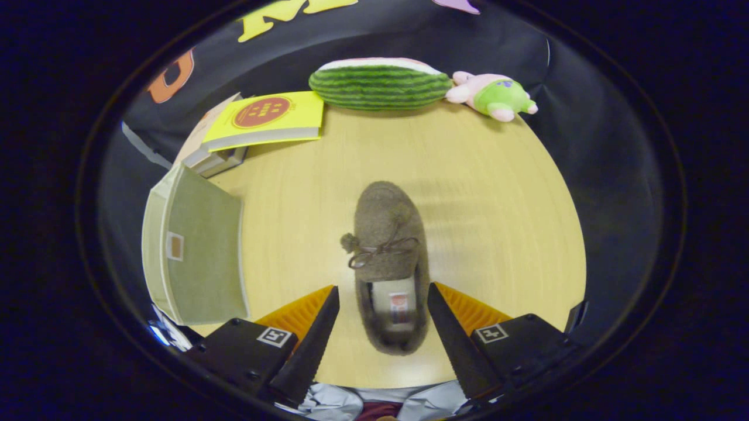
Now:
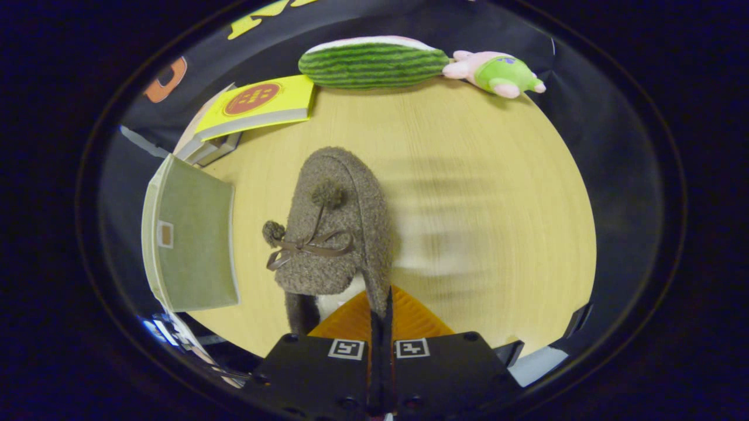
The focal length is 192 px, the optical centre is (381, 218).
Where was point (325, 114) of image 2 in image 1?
[336, 134]
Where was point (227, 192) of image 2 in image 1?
[237, 206]
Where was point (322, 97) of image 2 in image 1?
[331, 116]
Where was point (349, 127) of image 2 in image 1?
[361, 148]
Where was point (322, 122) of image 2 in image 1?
[333, 142]
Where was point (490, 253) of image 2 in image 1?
[491, 264]
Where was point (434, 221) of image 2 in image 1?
[443, 237]
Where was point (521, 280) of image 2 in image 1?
[520, 286]
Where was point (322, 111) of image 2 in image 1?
[332, 130]
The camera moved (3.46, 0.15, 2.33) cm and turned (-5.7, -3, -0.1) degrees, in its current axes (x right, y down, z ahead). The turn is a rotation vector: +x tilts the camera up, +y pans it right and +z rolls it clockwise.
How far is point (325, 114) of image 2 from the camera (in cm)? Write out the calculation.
In image 1: (336, 134)
Lens distortion: too large to triangulate
Depth by eye ≈ 31.5 cm
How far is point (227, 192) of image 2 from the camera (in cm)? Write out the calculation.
In image 1: (237, 206)
Lens distortion: too large to triangulate
Depth by eye ≈ 29.0 cm
